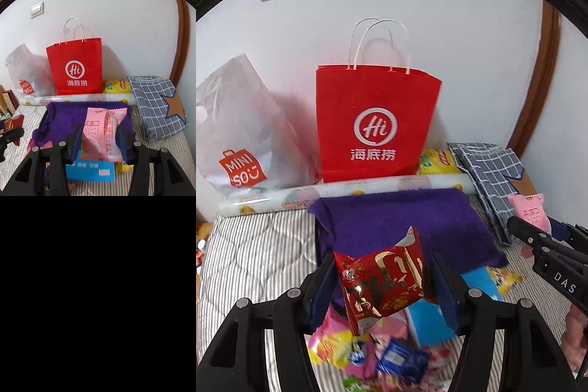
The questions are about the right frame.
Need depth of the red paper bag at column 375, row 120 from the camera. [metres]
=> About 0.339 m.
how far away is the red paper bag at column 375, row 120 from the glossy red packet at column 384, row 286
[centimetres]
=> About 31.8 cm.
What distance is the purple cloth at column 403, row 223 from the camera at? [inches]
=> About 14.8 in.
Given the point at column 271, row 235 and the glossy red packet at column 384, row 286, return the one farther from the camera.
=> The point at column 271, row 235.
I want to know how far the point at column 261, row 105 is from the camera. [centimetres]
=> About 22.9 cm.
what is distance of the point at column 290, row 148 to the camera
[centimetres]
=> About 32.5 cm.
